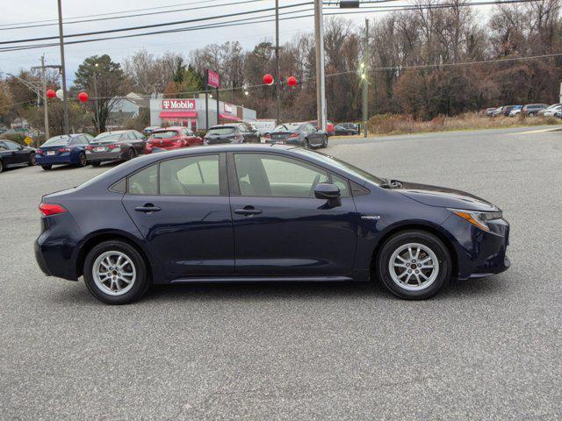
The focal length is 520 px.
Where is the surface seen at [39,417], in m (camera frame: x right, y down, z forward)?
(-1.44, 1.23, 3.09)

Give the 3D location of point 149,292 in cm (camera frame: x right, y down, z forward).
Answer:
(-139, 87, 548)

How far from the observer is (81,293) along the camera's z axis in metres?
5.58

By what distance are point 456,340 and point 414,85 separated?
7415cm

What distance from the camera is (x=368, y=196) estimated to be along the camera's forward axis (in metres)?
4.89

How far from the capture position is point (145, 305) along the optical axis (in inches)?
199

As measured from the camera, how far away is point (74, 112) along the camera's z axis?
43.3 m

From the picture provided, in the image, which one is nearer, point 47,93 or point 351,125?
point 47,93

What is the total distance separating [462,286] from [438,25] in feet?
260

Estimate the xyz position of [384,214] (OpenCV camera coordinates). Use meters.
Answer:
(0.95, 0.04, 4.79)

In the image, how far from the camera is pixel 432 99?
72.1m

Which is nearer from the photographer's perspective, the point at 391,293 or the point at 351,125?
the point at 391,293

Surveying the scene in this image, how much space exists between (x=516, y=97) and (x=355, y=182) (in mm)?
80804

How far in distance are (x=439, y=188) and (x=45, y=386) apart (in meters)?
4.14

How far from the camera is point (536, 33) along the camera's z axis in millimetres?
75875

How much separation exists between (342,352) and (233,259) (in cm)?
156

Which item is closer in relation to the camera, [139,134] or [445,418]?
[445,418]

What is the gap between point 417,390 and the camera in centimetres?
323

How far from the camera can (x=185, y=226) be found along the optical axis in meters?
4.95

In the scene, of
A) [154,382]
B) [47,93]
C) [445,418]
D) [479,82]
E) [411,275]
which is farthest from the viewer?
[479,82]

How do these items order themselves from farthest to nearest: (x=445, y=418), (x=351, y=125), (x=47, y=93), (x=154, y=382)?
(x=351, y=125) > (x=47, y=93) > (x=154, y=382) > (x=445, y=418)

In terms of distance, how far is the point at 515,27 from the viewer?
77.4m

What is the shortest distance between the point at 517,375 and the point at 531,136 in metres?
22.0
